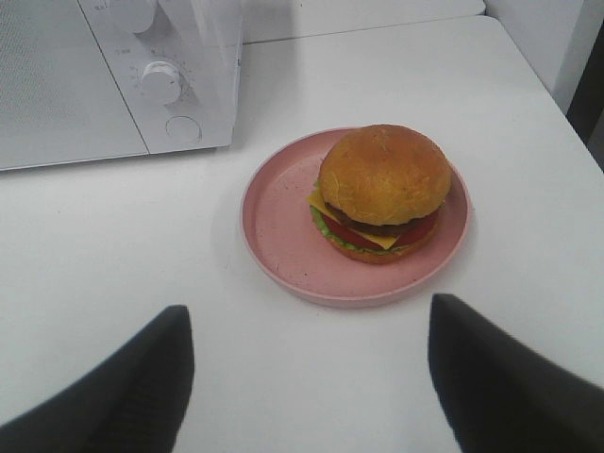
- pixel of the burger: (x=382, y=189)
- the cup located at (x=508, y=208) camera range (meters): No cup in view
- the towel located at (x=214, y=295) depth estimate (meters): Not in frame
